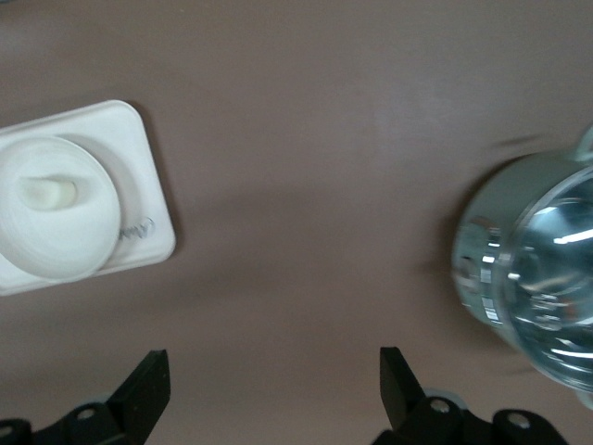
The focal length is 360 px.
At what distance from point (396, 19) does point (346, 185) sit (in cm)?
20.7

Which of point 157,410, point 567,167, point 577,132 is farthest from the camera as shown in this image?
point 577,132

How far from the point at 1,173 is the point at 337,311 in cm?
50.2

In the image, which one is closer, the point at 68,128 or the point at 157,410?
the point at 157,410

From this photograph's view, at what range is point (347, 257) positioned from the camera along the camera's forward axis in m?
0.485

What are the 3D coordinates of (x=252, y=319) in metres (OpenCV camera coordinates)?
(-0.066, 0.136, 0.510)

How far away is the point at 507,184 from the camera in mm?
395

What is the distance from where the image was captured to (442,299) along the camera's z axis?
1.598ft

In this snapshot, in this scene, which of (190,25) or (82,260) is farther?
(82,260)

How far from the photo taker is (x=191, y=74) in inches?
17.88

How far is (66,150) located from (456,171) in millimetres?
515

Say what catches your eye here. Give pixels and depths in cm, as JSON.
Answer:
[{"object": "plate", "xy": [85, 252], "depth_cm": 50.3}, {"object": "bun", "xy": [46, 194], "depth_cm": 49.3}, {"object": "tray", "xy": [139, 139], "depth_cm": 46.8}]

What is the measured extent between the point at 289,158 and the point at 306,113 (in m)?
0.061

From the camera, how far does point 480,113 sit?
0.440 m

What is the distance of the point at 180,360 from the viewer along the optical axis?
529 mm

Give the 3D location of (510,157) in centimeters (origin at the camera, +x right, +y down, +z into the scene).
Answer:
(26.7, -8.4, 44.8)

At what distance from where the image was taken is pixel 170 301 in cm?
51.3

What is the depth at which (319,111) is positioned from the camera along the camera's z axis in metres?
0.453
